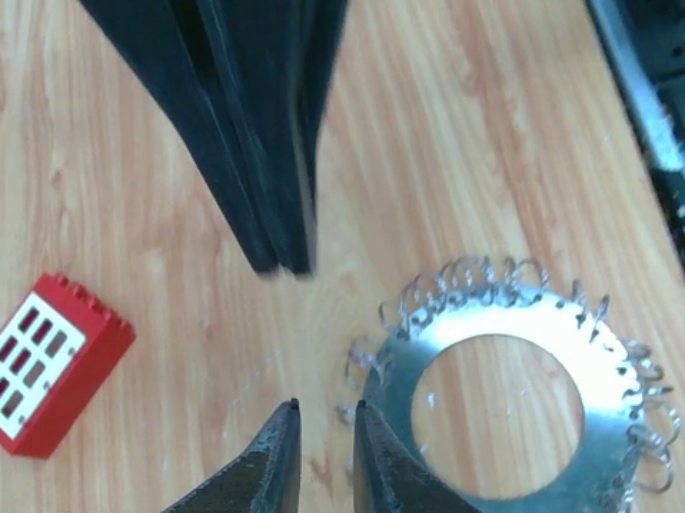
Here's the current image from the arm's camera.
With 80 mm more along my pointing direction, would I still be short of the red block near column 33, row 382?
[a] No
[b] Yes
b
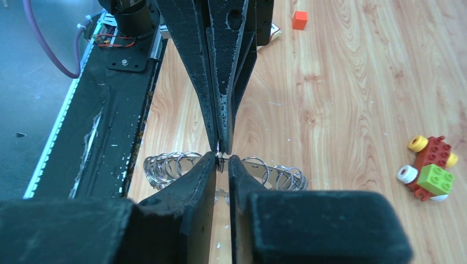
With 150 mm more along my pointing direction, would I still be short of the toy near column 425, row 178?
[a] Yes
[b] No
b
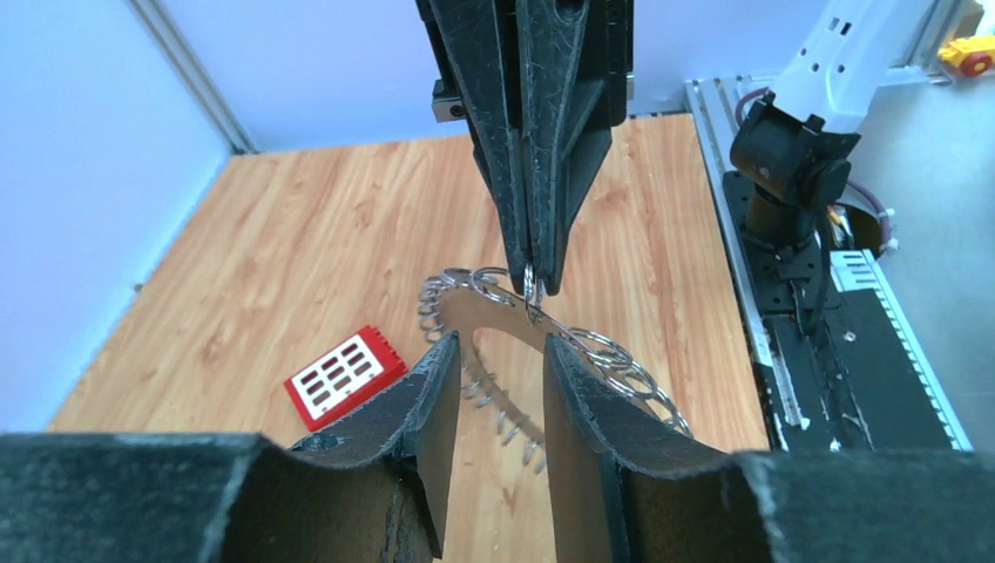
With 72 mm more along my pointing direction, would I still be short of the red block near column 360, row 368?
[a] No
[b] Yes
b
